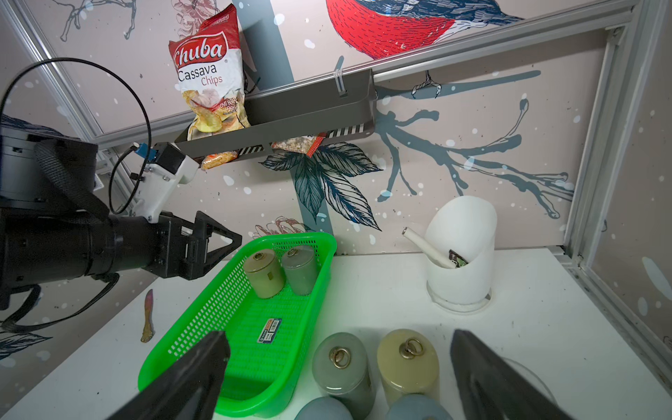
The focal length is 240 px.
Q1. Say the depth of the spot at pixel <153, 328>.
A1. It's about 584 millimeters away.

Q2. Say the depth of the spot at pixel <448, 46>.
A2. It's about 407 millimeters away.

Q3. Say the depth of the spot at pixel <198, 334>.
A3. It's about 467 millimeters away.

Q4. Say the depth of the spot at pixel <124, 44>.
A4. It's about 569 millimeters away.

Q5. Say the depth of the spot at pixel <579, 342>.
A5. It's about 361 millimeters away.

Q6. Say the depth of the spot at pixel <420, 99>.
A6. It's about 512 millimeters away.

